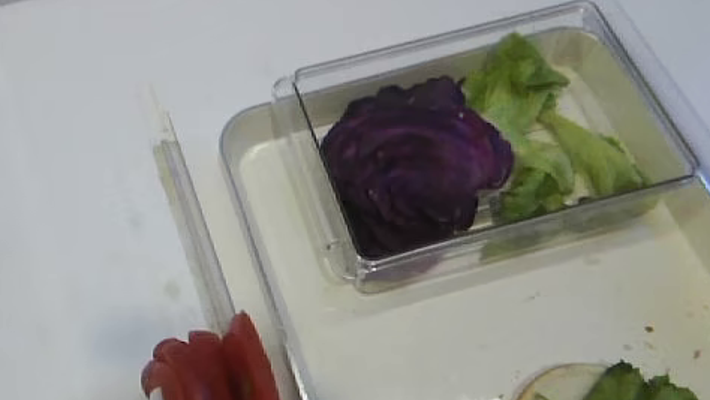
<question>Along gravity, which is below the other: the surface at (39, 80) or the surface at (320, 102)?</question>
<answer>The surface at (39, 80).</answer>
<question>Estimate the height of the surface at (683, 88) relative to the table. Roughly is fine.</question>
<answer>Roughly 0 centimeters.</answer>
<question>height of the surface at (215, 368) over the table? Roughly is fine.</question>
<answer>Roughly 5 centimeters.</answer>
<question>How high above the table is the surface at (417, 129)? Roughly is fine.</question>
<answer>Roughly 4 centimeters.</answer>
